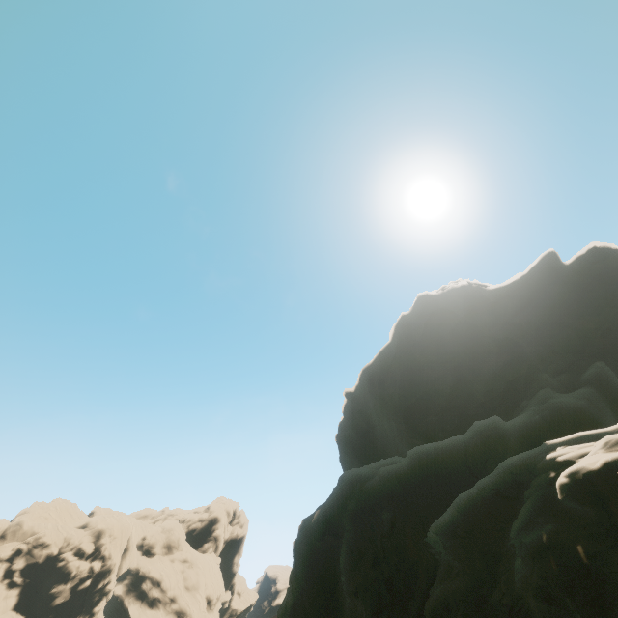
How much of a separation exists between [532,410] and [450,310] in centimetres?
1751

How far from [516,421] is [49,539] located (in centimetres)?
9249

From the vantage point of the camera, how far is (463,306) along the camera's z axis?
137 ft

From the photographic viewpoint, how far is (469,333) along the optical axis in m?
38.4

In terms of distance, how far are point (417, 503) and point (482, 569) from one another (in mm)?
6669

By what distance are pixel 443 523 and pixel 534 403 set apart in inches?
670

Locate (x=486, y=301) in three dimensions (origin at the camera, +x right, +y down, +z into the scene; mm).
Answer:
(23170, -947, 40406)

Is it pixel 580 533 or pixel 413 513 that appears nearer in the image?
pixel 580 533

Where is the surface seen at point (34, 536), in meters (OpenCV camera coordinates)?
(-58.68, 48.57, 66.00)

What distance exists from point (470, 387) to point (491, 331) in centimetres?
770

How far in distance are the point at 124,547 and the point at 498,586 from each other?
8822cm

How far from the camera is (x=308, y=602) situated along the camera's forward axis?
23031 mm

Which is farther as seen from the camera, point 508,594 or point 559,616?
point 508,594

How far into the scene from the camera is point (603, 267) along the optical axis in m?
36.2

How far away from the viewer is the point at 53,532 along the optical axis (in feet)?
223

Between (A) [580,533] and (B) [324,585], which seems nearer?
(A) [580,533]

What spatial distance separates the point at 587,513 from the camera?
1125 cm

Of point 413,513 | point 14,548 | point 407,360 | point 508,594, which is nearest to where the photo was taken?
point 508,594

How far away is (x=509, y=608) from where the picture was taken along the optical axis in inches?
505

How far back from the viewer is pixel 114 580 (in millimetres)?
65750

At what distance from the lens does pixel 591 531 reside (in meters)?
10.5

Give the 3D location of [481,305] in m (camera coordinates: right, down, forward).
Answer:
(22.54, -0.44, 40.41)

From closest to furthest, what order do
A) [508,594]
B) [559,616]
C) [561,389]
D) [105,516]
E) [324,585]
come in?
[559,616], [508,594], [324,585], [561,389], [105,516]
